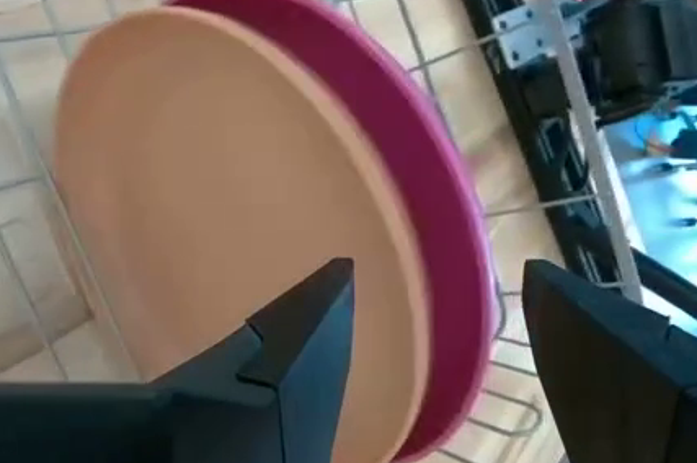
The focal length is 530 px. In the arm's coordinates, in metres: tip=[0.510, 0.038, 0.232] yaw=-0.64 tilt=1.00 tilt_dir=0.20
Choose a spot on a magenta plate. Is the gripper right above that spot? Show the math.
Magenta plate: at (415, 168)
Where the gripper would land: (93, 328)
Gap right in the picture ≈ 0.021 m
Gap up in the picture ≈ 0.037 m
Picture right, in the arm's axes = (cos(yaw), sin(yaw)) = (cos(-0.64), sin(-0.64)) = (0.802, -0.597)
Picture up, in the arm's axes = (-sin(yaw), cos(yaw)) = (0.597, 0.802)
Move = gap right * picture right + gap up * picture up = 0.021 * (0.802, -0.597) + 0.037 * (0.597, 0.802) = (0.039, 0.017) m
Target = tip + move = (0.510, 0.038) + (0.039, 0.017) = (0.549, 0.055) m
Length of the move = sqrt(0.039^2 + 0.017^2) = 0.043 m
Lined up (within 0.02 m)? 0.043 >= 0.02, so no
